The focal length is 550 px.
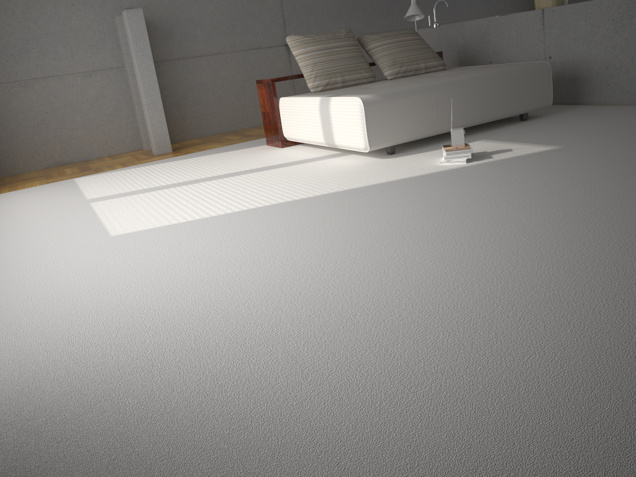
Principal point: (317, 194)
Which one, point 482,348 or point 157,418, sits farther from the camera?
point 482,348

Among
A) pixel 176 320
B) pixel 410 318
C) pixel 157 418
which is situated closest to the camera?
pixel 157 418

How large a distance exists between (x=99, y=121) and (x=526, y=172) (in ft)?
18.3

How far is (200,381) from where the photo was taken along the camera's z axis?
163 centimetres

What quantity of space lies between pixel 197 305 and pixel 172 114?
5760 millimetres

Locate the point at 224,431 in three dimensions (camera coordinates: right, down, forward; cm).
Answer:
(-24, 60, 139)

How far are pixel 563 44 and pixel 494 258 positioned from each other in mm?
4360

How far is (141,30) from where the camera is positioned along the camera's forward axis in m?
6.27

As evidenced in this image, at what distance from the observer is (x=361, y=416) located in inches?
53.9

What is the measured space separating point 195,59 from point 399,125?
4093 mm

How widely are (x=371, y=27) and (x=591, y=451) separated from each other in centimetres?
827

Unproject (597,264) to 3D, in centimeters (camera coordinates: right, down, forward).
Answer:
(102, 26, 201)

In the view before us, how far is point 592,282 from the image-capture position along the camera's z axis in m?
1.88

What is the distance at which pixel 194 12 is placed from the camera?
24.4 ft

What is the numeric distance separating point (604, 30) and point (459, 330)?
15.4 ft

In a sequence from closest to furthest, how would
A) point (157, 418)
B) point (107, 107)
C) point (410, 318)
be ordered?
point (157, 418), point (410, 318), point (107, 107)

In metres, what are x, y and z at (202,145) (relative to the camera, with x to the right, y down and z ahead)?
(-1.46, -0.62, 6.91)

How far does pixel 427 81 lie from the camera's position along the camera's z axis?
4837 millimetres

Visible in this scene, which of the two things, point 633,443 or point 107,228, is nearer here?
point 633,443

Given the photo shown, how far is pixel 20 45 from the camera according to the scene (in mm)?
6546

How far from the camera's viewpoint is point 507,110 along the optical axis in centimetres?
498

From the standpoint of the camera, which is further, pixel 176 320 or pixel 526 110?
pixel 526 110

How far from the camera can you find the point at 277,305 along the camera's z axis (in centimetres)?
206
